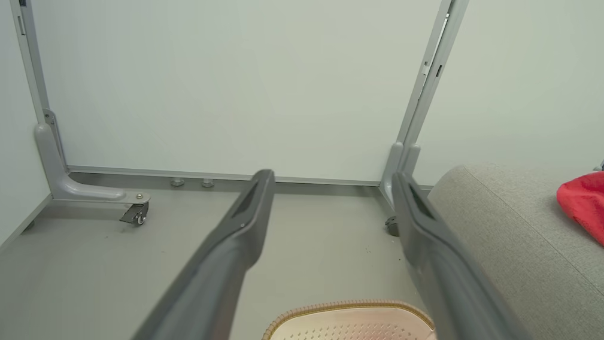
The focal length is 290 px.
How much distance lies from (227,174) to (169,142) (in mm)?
183

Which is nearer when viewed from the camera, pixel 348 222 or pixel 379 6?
pixel 379 6

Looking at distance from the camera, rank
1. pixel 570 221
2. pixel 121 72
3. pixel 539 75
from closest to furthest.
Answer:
pixel 570 221
pixel 121 72
pixel 539 75

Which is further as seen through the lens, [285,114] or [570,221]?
[285,114]

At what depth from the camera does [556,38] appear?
2.701 feet

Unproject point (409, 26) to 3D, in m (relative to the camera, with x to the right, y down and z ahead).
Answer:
(0.290, -0.389, 0.761)

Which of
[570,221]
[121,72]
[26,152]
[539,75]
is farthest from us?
[539,75]

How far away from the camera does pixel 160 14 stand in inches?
26.24

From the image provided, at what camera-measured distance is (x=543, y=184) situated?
1.776 feet

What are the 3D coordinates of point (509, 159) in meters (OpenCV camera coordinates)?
(0.779, -0.040, 1.035)

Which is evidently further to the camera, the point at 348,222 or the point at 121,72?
the point at 348,222

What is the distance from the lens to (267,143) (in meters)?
0.876

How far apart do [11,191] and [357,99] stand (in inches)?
31.94

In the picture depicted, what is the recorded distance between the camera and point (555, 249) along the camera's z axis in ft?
1.355

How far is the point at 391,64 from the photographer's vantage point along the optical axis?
80.8 centimetres

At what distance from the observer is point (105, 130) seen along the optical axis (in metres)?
0.784

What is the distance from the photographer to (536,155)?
1.045 metres

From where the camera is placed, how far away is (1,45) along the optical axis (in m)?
0.515

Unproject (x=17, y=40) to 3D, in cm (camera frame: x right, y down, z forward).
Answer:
(-53.3, -24.2, 55.1)

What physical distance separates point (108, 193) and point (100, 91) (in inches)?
9.82

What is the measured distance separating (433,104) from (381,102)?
0.575ft

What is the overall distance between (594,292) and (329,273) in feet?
1.669
